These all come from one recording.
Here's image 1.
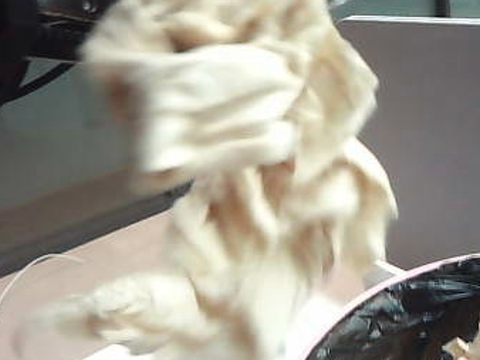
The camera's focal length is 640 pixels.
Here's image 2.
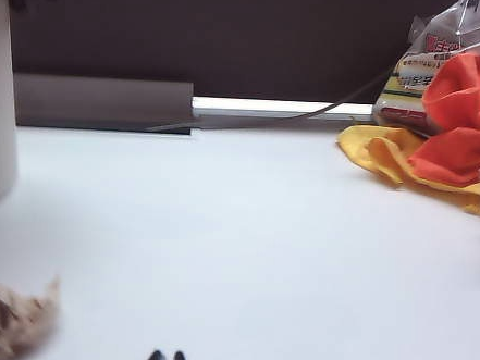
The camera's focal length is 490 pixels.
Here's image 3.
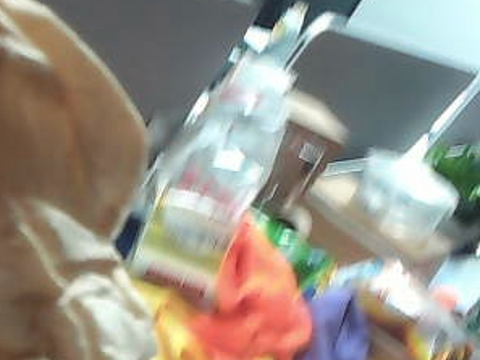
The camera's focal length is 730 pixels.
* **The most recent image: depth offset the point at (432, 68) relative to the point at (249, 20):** 76 centimeters
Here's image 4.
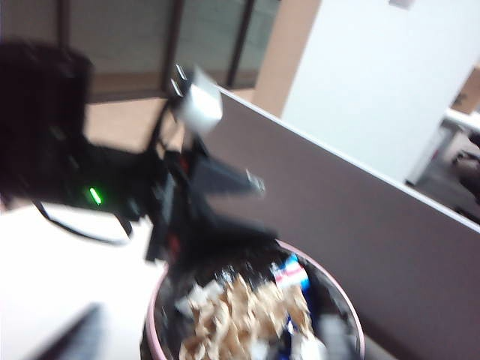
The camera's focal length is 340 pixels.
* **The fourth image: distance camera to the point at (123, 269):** 72 centimeters
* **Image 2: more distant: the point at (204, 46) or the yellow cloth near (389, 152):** the point at (204, 46)
